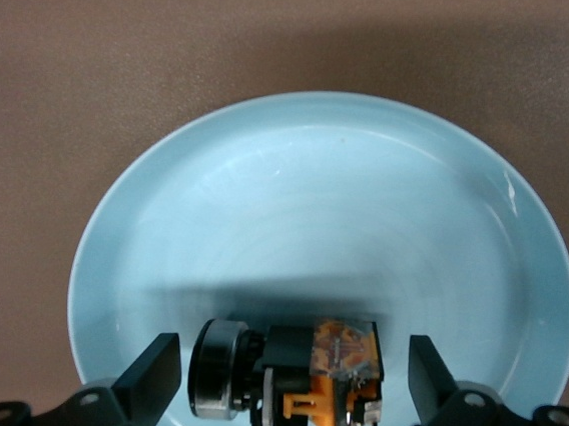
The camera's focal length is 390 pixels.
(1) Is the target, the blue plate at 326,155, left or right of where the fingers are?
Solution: Right for the blue plate at 326,155.
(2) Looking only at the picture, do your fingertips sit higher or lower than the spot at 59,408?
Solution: The fingertips are higher in the picture.
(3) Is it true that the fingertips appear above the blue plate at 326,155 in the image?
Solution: No.
